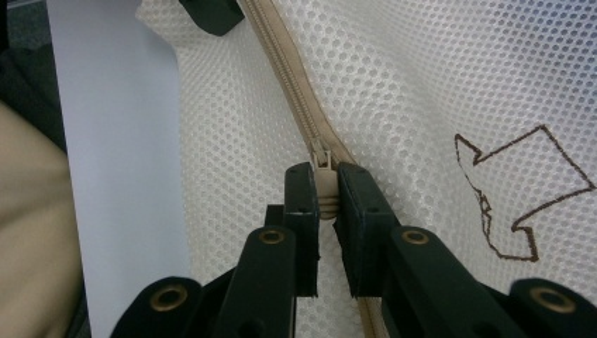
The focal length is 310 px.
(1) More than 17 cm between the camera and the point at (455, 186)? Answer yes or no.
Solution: no
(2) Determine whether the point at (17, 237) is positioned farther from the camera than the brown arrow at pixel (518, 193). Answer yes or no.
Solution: yes
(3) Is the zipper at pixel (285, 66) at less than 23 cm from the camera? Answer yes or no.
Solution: yes
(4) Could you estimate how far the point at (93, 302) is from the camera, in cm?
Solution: 16.2 cm.
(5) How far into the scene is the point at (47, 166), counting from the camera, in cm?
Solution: Looks like 21.6 cm.
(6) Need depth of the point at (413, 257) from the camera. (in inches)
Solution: I'd say 2.4 in.
